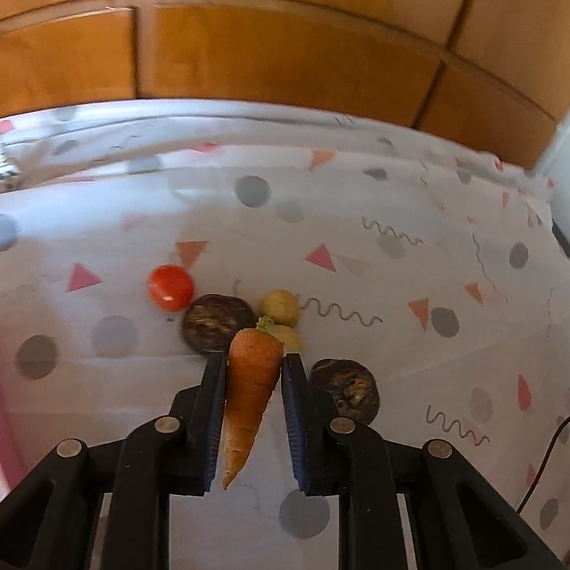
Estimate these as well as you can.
Question: A horizontal scan of the image sees the orange carrot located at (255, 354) before the red tomato located at (168, 283). At which edge, right or left, does the scan finish?
Answer: Left.

Question: Moving straight at a fixed speed, which of the orange carrot or the yellow fruit located at (279, 304) would take the camera more seconds to touch?
Answer: The yellow fruit.

Question: An instruction says 'move ___ from the red tomato located at (168, 283) to reach the orange carrot' in the camera's view. Which word would make it wrong, left or right?
Answer: Left.

Question: If you set aside whichever of the orange carrot and the red tomato located at (168, 283) is farther from the camera, is the orange carrot what remains?
Answer: Yes.

